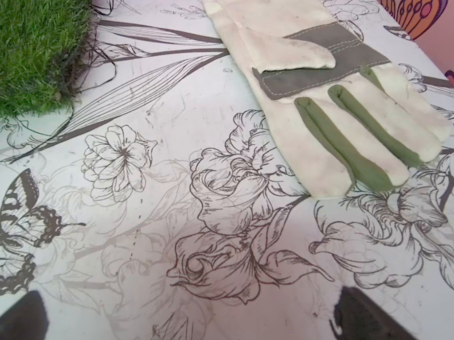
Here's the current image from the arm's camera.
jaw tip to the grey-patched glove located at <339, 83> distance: 22.0cm
